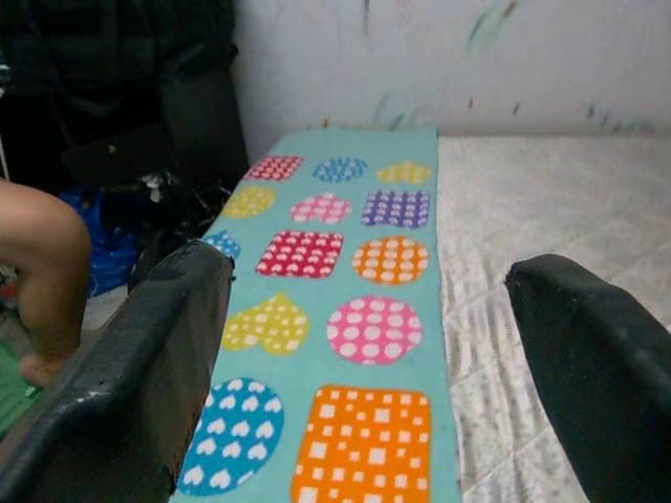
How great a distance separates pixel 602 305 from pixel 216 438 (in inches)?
19.40

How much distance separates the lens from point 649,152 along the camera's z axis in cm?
101.5

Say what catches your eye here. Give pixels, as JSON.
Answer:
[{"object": "wall", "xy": [588, 63]}]

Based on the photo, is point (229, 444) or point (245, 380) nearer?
point (229, 444)

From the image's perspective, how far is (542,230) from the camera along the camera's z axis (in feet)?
2.564

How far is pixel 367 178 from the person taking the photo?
0.985 meters

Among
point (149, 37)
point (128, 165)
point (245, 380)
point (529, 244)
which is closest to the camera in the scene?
point (245, 380)

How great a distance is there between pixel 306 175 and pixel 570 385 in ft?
3.181

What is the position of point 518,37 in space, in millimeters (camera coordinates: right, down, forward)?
(453, -524, 1065)

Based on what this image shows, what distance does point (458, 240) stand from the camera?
0.776 m

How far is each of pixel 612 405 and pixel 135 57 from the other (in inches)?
39.95

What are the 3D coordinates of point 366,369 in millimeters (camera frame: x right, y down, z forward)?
(38, 155, 545)

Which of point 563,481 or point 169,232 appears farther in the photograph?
point 169,232

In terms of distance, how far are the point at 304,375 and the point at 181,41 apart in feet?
2.427

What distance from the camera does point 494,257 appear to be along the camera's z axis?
2.386 feet

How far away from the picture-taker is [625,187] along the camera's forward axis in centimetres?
88.9

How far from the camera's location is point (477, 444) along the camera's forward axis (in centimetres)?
45.9

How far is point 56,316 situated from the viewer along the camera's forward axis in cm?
81.2
